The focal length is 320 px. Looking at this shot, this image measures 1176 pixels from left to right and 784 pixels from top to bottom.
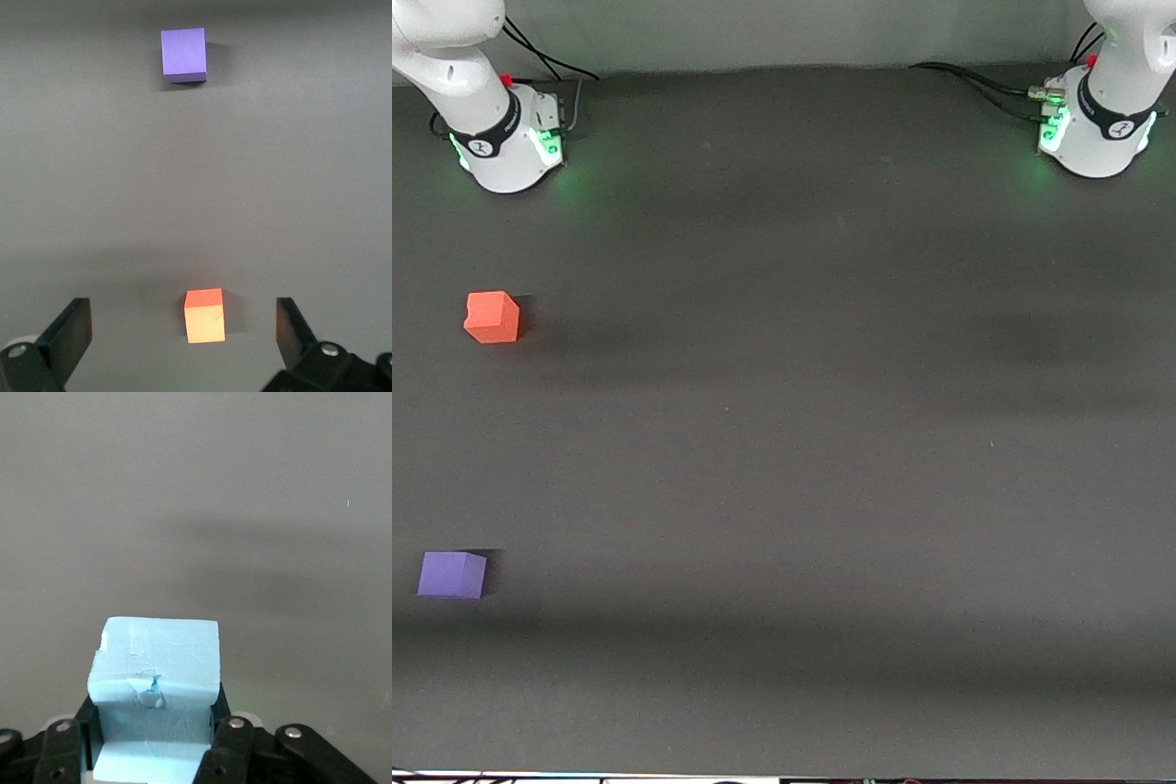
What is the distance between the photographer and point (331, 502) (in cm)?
51.6

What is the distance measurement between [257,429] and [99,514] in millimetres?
275

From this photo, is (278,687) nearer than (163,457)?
No

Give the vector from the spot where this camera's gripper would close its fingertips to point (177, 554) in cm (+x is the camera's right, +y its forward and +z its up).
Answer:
(-1.3, 38.3, 12.2)

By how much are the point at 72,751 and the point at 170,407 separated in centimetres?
46.8

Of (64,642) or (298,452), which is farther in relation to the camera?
(64,642)

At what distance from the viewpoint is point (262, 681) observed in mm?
674

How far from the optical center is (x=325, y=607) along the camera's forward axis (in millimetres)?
600

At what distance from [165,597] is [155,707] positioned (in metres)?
0.455

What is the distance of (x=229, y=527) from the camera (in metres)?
0.528

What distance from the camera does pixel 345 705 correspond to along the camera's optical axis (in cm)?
71.0

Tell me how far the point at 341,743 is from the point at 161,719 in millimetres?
790

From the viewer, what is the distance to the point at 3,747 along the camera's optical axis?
0.099 meters

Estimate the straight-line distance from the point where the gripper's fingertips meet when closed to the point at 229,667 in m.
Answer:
0.512

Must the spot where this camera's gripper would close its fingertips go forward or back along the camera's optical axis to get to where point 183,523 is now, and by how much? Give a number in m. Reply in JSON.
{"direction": "forward", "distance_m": 0.360}

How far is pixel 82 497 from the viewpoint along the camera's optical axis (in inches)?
19.63

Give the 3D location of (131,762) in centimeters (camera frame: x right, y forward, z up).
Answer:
(-2.9, 13.8, -7.8)

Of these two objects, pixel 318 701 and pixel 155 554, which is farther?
pixel 318 701

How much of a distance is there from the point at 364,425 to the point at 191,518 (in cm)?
28.2

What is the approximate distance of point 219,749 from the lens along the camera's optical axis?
101 millimetres

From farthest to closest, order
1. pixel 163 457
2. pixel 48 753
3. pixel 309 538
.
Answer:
pixel 309 538 > pixel 163 457 > pixel 48 753

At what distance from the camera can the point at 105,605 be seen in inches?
23.04

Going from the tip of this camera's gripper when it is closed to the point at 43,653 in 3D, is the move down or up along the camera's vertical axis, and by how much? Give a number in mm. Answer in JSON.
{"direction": "down", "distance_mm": 69}

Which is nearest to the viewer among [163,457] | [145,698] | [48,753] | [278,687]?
[48,753]

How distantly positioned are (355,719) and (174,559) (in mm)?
560

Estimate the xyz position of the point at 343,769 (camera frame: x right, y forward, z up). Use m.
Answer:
(0.042, 0.092, -0.052)

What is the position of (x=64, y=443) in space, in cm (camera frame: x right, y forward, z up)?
(-19.8, 46.4, 21.6)
